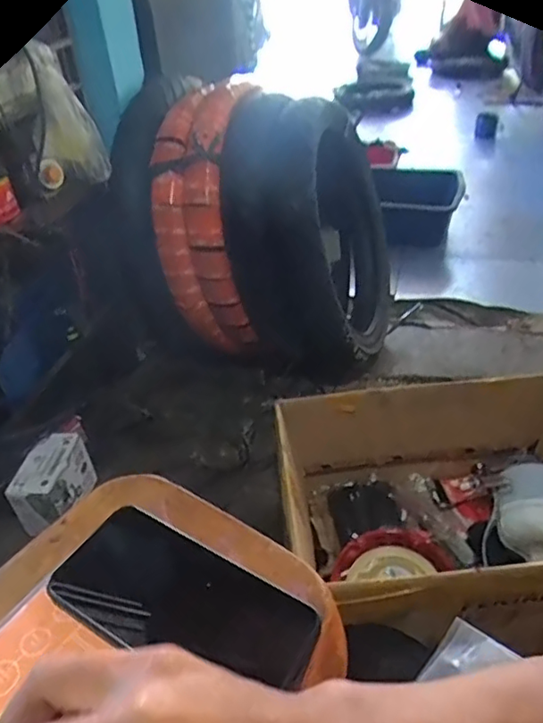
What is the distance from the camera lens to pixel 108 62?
1060mm

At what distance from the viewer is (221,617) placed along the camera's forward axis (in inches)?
14.16

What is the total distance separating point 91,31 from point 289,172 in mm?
454

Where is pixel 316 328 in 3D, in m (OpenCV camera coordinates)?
(0.084, -0.061, 1.074)

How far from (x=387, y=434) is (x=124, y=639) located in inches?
25.91

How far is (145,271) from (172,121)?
27.6 centimetres

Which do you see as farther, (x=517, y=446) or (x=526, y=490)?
(x=517, y=446)

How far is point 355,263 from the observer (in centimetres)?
137.4

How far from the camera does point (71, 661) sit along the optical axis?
0.799ft

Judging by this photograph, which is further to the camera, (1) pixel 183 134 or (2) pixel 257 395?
(2) pixel 257 395

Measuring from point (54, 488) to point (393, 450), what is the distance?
0.56 m

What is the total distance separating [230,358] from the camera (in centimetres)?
117.1

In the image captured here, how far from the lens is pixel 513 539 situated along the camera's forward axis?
0.81m

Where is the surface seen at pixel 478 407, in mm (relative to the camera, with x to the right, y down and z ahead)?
(337, 75, 942)

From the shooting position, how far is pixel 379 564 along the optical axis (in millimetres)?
830

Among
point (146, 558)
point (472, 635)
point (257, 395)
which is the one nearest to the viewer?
point (146, 558)

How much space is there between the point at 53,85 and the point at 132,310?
405 mm

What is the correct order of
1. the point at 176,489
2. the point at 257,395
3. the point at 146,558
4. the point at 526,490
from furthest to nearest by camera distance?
the point at 257,395, the point at 526,490, the point at 176,489, the point at 146,558

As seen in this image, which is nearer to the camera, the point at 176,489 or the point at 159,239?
the point at 176,489

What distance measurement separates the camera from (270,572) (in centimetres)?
38.9

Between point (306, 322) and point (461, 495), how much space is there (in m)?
0.41

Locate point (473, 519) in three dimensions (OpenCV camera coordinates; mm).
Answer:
(320, 250, 916)

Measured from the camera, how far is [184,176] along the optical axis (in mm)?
1009
